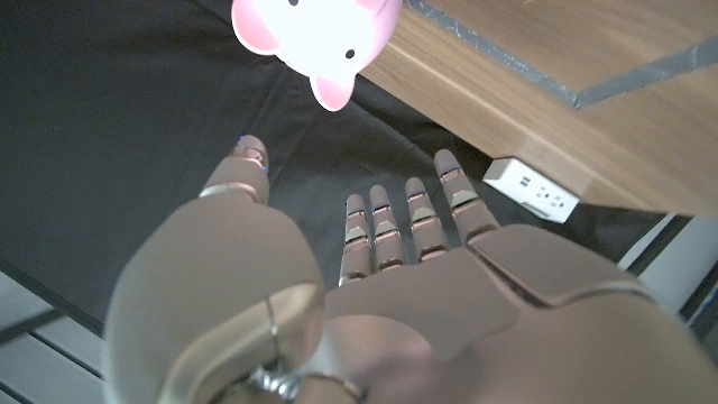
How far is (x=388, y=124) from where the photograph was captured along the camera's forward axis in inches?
20.90

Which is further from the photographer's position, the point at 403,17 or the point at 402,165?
the point at 402,165

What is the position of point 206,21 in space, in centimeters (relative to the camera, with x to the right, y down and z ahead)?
(-31.2, -36.6, 53.2)

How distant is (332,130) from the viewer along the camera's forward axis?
0.527m

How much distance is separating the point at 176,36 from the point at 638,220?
1.025 meters

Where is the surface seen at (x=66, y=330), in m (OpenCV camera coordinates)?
(-1.324, 0.517, 1.154)

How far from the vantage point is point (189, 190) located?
56.9cm

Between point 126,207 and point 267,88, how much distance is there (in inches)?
16.87

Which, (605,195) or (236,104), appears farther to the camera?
(236,104)

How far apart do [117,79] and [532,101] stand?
0.801 meters

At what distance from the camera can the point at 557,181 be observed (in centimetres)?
42.8

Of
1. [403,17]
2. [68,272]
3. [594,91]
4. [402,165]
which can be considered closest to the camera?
[594,91]

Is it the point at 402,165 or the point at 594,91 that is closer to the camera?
the point at 594,91

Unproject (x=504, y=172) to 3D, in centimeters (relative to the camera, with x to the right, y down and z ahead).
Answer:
(27.0, -6.0, 44.6)

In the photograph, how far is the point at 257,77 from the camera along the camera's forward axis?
1.743ft

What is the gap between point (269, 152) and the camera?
0.542 metres

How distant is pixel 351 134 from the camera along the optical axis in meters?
0.525

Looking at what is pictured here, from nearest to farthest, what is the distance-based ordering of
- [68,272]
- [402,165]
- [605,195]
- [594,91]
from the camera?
[594,91], [605,195], [402,165], [68,272]

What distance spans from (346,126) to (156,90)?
1.415 ft

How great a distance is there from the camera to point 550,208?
448 mm

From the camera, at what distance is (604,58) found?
186 mm

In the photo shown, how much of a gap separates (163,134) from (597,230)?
94.7cm

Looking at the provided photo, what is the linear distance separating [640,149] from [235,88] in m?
0.639
